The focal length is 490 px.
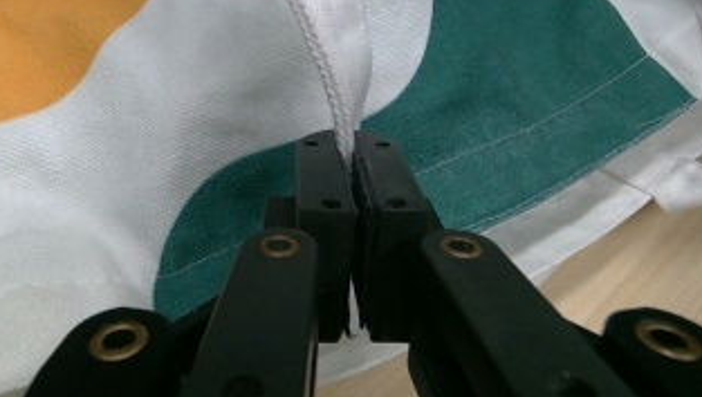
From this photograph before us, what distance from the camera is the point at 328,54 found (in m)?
0.10

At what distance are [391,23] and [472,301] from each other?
144mm

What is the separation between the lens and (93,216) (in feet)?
0.49

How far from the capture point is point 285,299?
0.06 m

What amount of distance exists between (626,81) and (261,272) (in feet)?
0.62

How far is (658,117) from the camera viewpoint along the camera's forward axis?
0.20 metres

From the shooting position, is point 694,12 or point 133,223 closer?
point 133,223

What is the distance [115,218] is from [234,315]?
10.8 cm

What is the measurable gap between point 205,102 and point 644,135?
0.17m

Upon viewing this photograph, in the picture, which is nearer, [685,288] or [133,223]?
[133,223]

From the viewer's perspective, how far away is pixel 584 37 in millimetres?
205

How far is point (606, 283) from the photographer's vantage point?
0.20 metres

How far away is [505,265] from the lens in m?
0.07

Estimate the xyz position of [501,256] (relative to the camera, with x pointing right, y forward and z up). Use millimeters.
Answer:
(22, 74, -8)

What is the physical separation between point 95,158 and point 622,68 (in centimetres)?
20.2

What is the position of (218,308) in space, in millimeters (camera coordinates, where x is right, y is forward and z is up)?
(-17, 61, -14)

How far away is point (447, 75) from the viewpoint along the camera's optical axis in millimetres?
182

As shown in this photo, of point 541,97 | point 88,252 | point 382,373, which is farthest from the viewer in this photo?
point 541,97

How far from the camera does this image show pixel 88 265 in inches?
5.56

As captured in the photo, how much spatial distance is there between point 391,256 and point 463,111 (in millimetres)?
111

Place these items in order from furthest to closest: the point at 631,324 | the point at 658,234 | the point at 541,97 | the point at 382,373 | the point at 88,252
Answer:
the point at 658,234
the point at 541,97
the point at 382,373
the point at 88,252
the point at 631,324

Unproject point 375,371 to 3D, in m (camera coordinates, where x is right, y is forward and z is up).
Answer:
(0.008, 0.165, -0.057)

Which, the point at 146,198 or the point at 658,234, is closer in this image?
the point at 146,198
